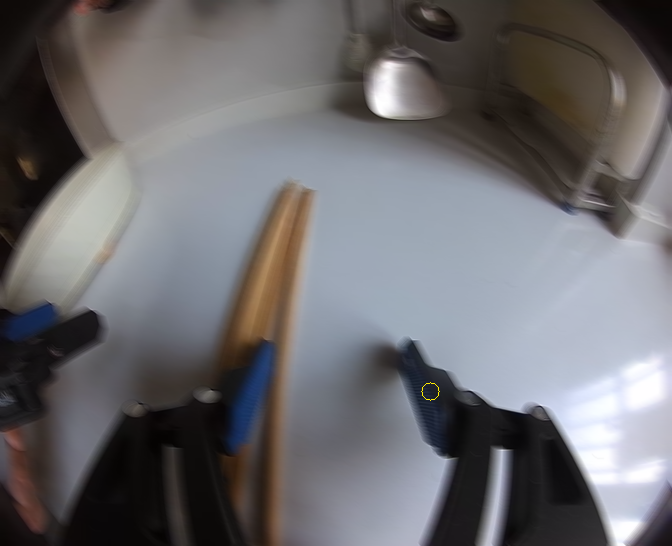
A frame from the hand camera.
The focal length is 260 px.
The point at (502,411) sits seven centimetres from the camera.
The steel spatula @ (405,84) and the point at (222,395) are thirty-two centimetres apart.
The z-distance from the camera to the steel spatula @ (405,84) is twenty-two centimetres.
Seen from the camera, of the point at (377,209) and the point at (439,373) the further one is the point at (377,209).
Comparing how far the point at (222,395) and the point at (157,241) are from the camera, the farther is the point at (157,241).
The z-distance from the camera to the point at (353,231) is seventeen centimetres.
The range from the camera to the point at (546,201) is seventeen centimetres.
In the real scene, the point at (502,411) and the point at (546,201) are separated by twenty-one centimetres, point to point.
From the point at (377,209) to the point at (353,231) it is three centimetres.
